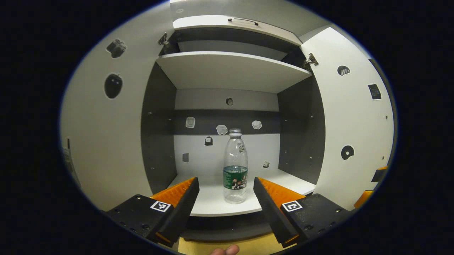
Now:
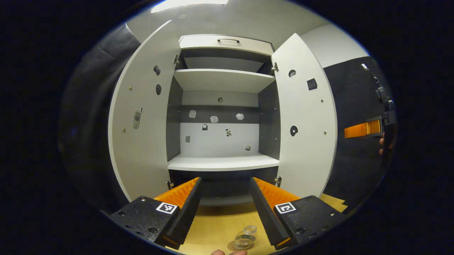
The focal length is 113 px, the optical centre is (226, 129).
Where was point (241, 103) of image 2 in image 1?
[257, 106]
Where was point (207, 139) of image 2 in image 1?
[212, 156]
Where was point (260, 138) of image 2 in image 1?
[282, 152]
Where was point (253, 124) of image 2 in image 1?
[273, 134]
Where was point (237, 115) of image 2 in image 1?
[254, 123]
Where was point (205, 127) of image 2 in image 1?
[210, 141]
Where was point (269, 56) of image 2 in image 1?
[298, 45]
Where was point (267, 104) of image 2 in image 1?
[297, 109]
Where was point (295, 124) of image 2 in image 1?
[351, 143]
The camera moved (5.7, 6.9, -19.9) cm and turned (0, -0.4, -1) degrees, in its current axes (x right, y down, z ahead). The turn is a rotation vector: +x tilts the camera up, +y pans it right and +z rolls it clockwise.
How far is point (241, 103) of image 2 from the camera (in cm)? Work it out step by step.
Same point in image 1: (257, 106)
Lens distortion: too large to triangulate
Estimated depth ≈ 69.4 cm
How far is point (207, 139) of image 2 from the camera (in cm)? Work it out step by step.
Same point in image 1: (212, 156)
Lens distortion: too large to triangulate
Estimated depth ≈ 66.2 cm
